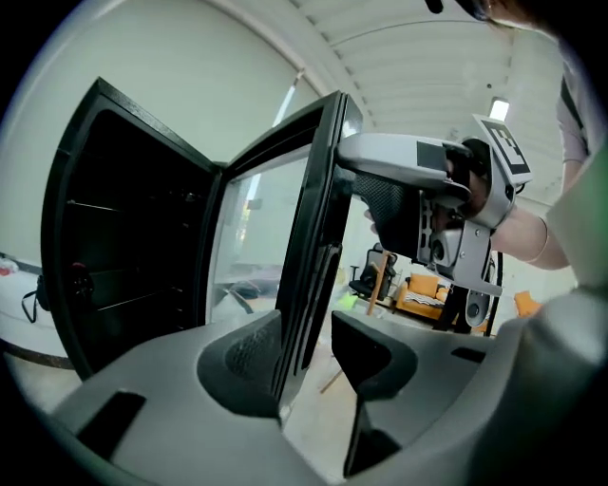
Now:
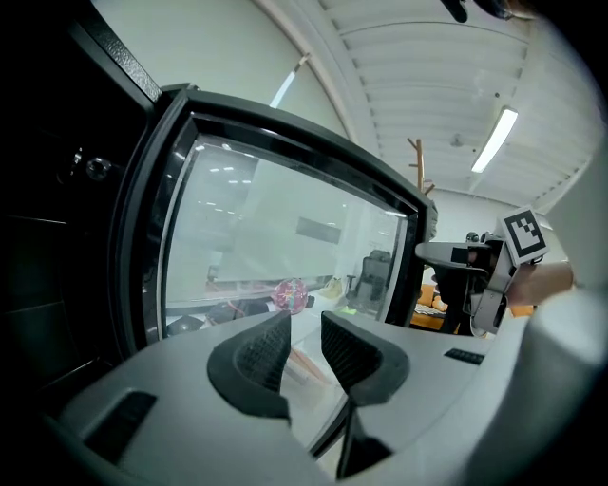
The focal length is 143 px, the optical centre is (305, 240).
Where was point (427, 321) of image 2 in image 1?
[428, 311]
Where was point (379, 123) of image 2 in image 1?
[378, 122]
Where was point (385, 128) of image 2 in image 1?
[384, 127]
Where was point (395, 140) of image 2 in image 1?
hidden
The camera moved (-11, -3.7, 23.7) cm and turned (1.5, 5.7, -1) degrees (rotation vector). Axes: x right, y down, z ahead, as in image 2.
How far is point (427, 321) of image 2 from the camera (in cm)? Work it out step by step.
Match in image 1: (428, 311)
Lens distortion: too large to triangulate
Depth ~ 163.8 cm
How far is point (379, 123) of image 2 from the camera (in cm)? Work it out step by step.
Match in image 1: (378, 122)
Lens distortion: too large to triangulate
Depth ~ 164.0 cm
